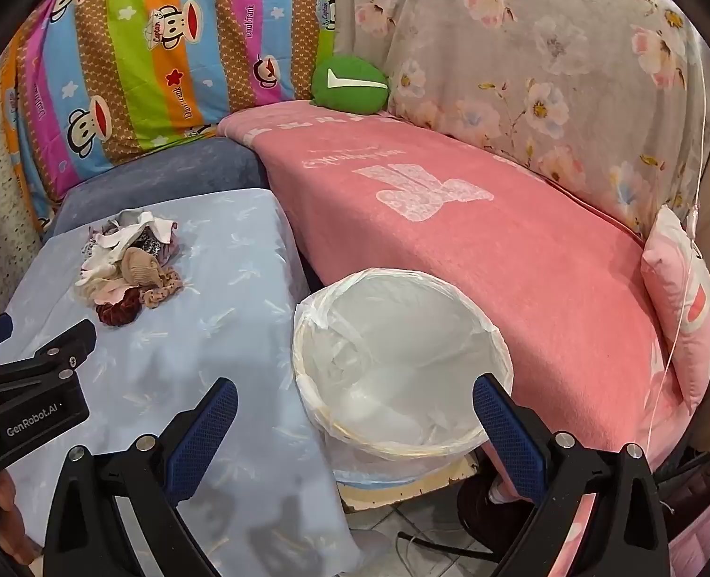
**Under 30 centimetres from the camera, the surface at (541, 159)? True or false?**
False

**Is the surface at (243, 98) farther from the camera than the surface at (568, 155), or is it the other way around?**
The surface at (243, 98)

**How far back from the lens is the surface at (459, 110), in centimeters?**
88.5 centimetres

